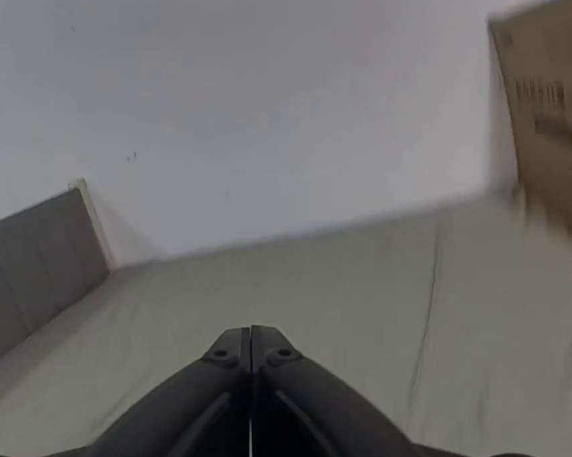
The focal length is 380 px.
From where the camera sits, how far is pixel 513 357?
484mm

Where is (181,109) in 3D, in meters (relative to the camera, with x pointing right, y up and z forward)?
(-0.341, 0.391, 1.170)

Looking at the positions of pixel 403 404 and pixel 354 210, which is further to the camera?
pixel 354 210

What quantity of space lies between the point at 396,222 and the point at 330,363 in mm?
600

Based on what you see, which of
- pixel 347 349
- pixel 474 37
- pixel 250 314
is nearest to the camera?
pixel 347 349

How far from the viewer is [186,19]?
1.054 m

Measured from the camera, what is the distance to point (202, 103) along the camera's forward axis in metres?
1.153

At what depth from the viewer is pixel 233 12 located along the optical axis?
1.025 meters

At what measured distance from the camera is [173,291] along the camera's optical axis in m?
1.062

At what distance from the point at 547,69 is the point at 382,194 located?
2.025 ft

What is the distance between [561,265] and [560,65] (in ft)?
1.304

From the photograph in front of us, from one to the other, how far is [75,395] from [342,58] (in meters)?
1.099

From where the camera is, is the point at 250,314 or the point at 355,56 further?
the point at 355,56

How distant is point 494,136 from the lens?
103.5 cm

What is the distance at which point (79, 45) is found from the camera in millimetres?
1138

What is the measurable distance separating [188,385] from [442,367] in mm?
540

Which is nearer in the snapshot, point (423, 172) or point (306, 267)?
point (306, 267)

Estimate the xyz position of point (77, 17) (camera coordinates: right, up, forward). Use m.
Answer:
(-0.762, 0.766, 1.098)

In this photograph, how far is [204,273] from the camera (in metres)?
1.132

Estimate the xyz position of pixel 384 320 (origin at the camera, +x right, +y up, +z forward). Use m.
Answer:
(0.182, -0.172, 0.682)

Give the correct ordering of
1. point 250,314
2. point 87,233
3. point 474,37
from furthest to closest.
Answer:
point 87,233, point 474,37, point 250,314

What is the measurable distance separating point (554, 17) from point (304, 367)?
0.821 metres

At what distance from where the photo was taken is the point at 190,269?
3.941ft
